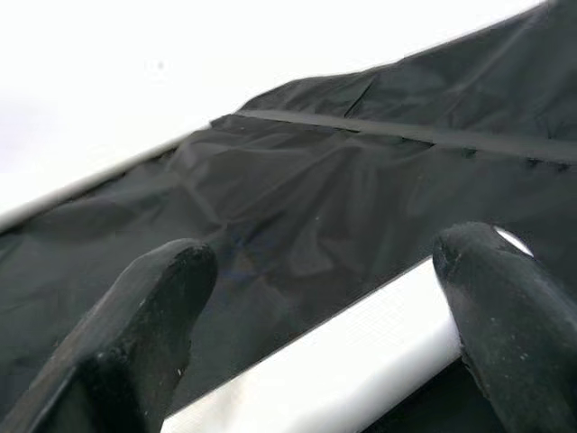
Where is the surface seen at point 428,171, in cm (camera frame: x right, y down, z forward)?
(7.2, -2.1, 18.4)

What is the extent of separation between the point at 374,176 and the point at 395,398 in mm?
122

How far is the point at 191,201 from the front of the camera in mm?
270

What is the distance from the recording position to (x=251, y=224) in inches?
8.41

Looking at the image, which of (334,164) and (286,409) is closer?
(286,409)

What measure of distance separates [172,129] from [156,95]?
0.06m

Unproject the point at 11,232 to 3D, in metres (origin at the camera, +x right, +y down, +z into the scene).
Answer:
(-0.326, 0.023, 0.425)

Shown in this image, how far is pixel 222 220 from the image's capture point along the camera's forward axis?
0.23 meters

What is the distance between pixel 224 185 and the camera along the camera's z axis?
26.3 cm

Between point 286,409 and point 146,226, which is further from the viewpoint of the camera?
point 146,226

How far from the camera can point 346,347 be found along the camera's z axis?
0.11 metres

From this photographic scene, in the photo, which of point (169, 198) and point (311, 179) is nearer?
point (311, 179)

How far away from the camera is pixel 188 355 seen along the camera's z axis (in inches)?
3.46

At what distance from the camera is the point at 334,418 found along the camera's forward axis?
0.331ft

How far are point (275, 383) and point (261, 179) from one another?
160 mm

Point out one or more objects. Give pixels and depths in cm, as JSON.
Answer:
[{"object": "leg", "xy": [361, 361], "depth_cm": 10.6}]

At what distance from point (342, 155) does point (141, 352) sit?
18.8 centimetres

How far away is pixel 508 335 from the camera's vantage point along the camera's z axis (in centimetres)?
7.0
